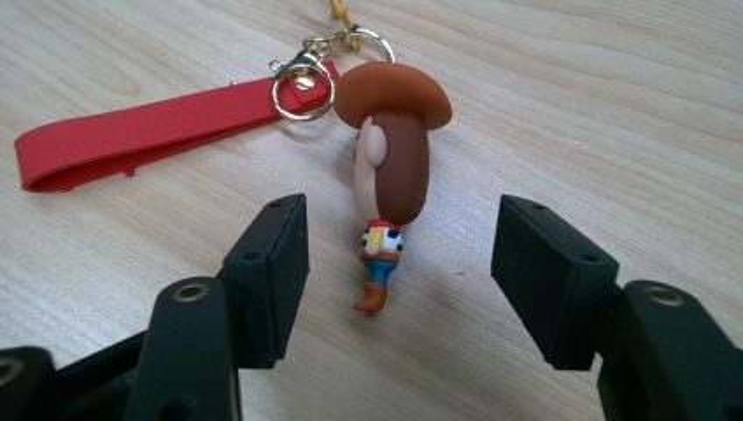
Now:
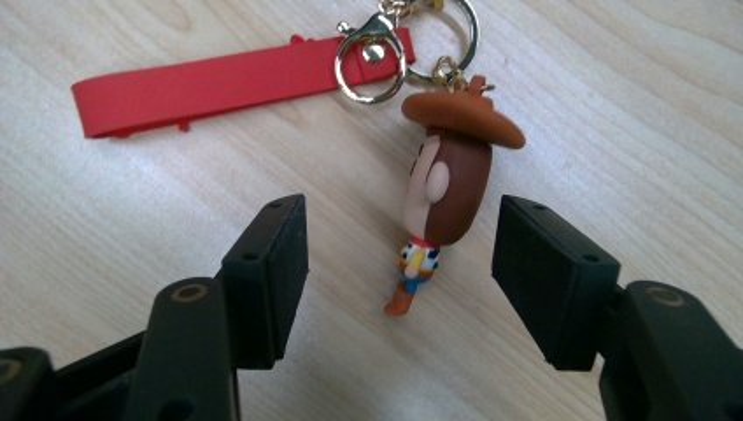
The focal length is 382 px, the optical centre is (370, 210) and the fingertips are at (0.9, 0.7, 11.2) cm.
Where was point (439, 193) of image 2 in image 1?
[379, 152]
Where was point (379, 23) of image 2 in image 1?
[306, 59]
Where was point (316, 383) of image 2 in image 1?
out of view
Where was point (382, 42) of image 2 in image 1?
[311, 73]
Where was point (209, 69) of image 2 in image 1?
[154, 110]
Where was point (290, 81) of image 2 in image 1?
[232, 113]
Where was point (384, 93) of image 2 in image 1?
[320, 110]
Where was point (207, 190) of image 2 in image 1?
[152, 227]
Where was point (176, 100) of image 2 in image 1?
[122, 139]
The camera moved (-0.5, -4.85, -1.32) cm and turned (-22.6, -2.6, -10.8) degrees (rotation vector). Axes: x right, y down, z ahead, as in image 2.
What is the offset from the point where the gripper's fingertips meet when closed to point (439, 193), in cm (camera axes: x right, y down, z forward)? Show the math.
Match in image 1: (379, 152)
Lens distortion: small
With the camera's turn undone = (379, 152) rotated by (22.6, 2.6, 10.8) degrees = (428, -16)
Shift in y = -16 − 193 = -209 px
Pixels from centre = -16 − 210 = -226 px
Depth = (focal length × move down − pixels from centre × move ahead) / shift = (382 × (-4.85) − (-226) × (-1.32)) / (-209) = (-1852.7 − 298.32) / (-209) = -2151.02 / (-209) = 10.3 cm
Right of the camera = (x − centre x) × depth / focal length = (439 − 370) × 10.3 / 382 = 1.9 cm
Down from the camera = (y − centre y) × depth / focal length = (193 − 210) × 10.3 / 382 = -0.5 cm
Offset = (right, down, depth) − fingertips = (1.9, -0.5, 10.3) − (0.9, 0.7, 11.2) = (1.0, -1.2, -0.9) cm
Between the fingers? maybe
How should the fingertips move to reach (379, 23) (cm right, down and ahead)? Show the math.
Match in image 1: (306, 59)
Lens distortion: small
With the camera's turn undone = (306, 59) rotated by (22.6, 2.6, 10.8) degrees = (362, -170)
Shift in y = -170 − 23 = -193 px
Pixels from centre = -170 − 210 = -380 px
Depth = (focal length × move down − pixels from centre × move ahead) / shift = (382 × (-4.85) − (-380) × (-1.32)) / (-193) = (-1852.7 − 501.6) / (-193) = -2354.3 / (-193) = 12.2 cm
Right of the camera = (x − centre x) × depth / focal length = (379 − 370) × 12.2 / 382 = 0.3 cm
Down from the camera = (y − centre y) × depth / focal length = (23 − 210) × 12.2 / 382 = -6.0 cm
Offset = (right, down, depth) − fingertips = (0.3, -6.0, 12.2) − (0.9, 0.7, 11.2) = (-0.6, -6.7, 1.0) cm
Between the fingers? no
